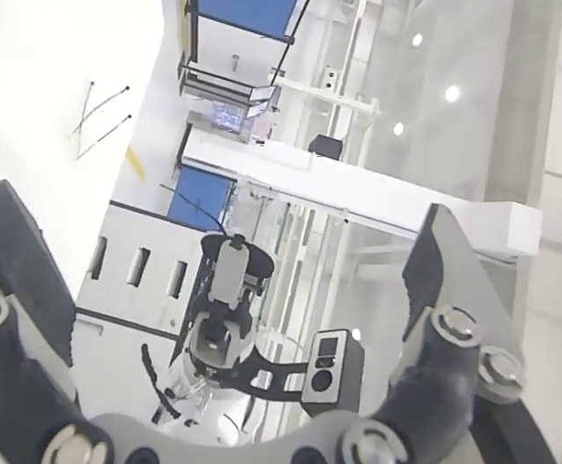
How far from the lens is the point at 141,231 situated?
1.159 meters

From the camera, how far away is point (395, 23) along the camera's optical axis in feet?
18.162

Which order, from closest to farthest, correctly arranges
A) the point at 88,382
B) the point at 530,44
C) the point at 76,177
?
the point at 76,177, the point at 88,382, the point at 530,44

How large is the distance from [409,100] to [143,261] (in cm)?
503.5

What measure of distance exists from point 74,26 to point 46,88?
8.0 centimetres

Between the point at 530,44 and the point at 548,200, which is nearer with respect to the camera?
the point at 548,200

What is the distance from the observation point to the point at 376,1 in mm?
5461

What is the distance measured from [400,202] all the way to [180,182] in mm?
2231

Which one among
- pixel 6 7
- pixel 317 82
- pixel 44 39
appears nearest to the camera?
pixel 6 7

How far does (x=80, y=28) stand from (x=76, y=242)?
35.3cm

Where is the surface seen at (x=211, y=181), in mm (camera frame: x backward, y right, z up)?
(-4188, -727, 534)

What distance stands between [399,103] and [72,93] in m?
5.557

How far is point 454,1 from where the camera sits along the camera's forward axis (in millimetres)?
4812

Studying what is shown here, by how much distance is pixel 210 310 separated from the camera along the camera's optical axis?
33.4cm

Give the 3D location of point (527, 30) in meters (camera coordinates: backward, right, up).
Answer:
(-4.037, 2.363, 1.955)

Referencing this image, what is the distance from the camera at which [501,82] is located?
13.511 feet

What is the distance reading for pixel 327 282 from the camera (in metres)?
5.795

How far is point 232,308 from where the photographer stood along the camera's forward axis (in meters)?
0.338

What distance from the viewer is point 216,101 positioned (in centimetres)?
430.2

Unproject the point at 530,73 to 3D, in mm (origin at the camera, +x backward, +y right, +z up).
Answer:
(-3958, 2310, 1497)

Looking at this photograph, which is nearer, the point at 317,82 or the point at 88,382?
the point at 88,382

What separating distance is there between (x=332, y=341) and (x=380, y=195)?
398.9 centimetres

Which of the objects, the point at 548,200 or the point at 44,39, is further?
the point at 548,200
